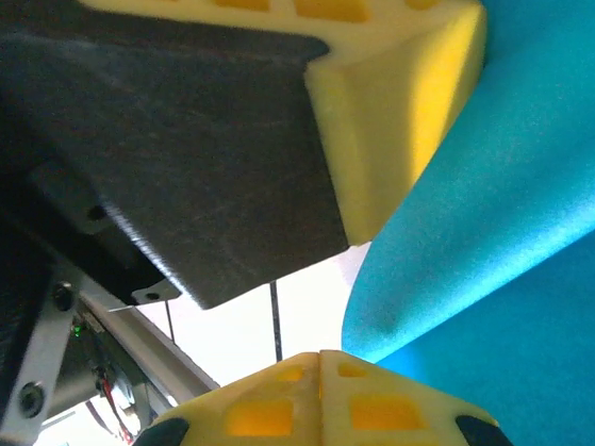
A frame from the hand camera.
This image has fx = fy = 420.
How far away from the viewer does point (349, 264) sit?
(1) 2.1 in
(2) 9.4 in
(3) 1.0 in
(4) 4.4 in
4
Could you estimate how far point (315, 233) is from the camera?
(1) 2.5 in
(2) 3.7 in
1
Find the distance between point (464, 237) and the camera.
(1) 4.1 in
(2) 2.9 in
2
Give me the depth of point (286, 106).
(1) 3.8 in
(2) 1.8 in
2
